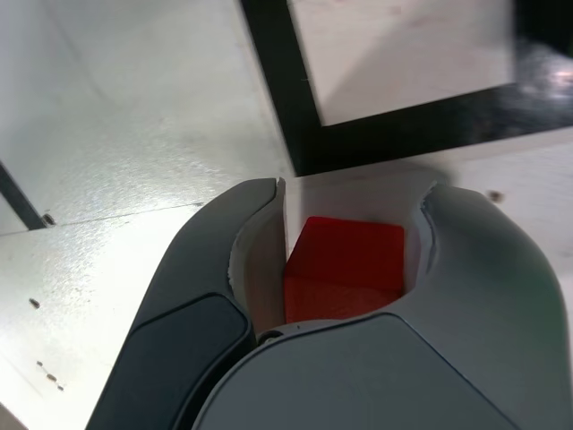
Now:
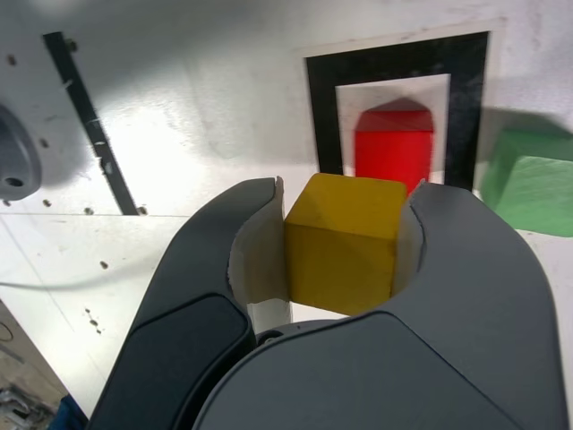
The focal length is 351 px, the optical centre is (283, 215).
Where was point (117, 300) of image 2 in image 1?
[65, 348]
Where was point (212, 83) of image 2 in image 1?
out of view
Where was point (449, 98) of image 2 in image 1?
out of view
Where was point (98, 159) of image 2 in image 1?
out of view
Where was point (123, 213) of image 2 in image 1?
[28, 229]
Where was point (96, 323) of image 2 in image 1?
[54, 379]
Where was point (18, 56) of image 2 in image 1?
out of view
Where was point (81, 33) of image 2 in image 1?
out of view
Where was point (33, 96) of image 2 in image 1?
out of view
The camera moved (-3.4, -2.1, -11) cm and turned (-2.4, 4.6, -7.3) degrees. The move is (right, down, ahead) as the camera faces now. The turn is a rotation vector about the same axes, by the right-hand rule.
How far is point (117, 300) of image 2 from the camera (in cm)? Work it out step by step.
Match in image 1: (65, 348)
Lens distortion: small
Without the rotation = (65, 348) rotated by (2.4, -4.6, 7.3) degrees = (12, 307)
Disparity in x = 12 - 117 = -105 px
Pixels from centre = 12 - 283 = -271 px
Depth = (focal length * move right - pixels from centre * move ahead) / disparity = (351 * (-3.4) - (-271) * (-11)) / (-105) = (-1193.4 - 2981) / (-105) = -4174.4 / (-105) = 39.8 cm
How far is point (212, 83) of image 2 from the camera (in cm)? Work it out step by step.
Match in image 1: out of view, so can't triangulate
Depth: about 23.1 cm
